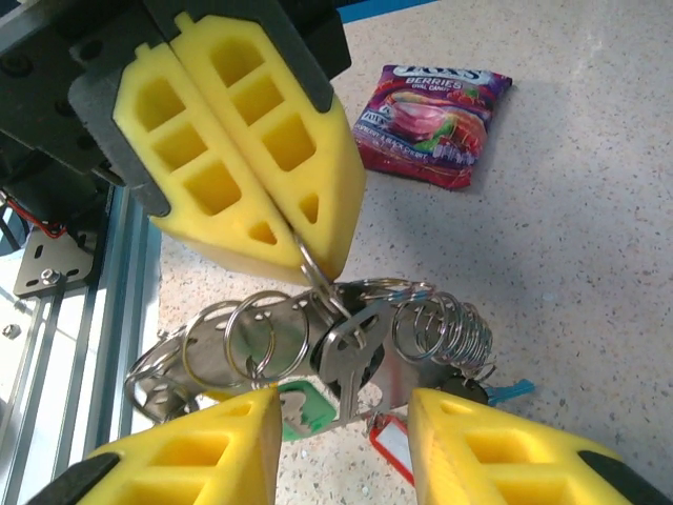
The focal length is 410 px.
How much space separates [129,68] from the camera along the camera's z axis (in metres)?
0.094

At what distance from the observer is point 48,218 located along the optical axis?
358 millimetres

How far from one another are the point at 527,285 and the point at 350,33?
1.364 feet

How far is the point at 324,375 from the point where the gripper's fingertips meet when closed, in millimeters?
20

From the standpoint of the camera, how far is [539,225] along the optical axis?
12.55 inches

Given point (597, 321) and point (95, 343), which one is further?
point (95, 343)

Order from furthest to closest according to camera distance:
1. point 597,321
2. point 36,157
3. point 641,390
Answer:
point 36,157
point 597,321
point 641,390

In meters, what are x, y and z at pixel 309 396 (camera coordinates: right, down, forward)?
(-0.009, 0.042, 0.123)

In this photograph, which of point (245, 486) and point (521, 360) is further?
point (521, 360)

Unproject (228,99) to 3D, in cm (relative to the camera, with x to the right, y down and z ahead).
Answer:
(-2.5, -3.5, 9.2)

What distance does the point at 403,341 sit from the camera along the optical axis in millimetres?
128

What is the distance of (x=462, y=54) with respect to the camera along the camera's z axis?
1.549 ft

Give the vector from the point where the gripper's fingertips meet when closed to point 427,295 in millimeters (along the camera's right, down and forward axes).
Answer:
(26, -23, 33)

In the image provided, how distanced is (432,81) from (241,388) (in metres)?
0.364

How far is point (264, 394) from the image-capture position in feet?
0.282

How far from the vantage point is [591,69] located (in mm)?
422

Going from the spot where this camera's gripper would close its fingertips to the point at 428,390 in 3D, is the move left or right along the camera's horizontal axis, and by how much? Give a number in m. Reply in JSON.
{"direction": "right", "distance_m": 0.018}

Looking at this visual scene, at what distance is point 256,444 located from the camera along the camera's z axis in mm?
70

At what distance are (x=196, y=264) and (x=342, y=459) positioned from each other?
0.634ft

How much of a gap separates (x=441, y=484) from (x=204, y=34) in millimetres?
103

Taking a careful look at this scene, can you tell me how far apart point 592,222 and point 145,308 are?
35.7 centimetres

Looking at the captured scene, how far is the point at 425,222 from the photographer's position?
33.6 cm

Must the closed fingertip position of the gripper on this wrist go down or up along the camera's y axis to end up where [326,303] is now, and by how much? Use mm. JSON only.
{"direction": "up", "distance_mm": 23}

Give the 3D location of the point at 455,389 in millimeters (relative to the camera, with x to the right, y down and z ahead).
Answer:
(45, 51, 158)

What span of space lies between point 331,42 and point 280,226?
84 millimetres

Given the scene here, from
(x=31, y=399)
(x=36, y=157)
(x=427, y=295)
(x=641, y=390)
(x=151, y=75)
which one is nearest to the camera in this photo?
(x=151, y=75)

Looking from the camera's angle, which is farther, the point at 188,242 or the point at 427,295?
the point at 427,295
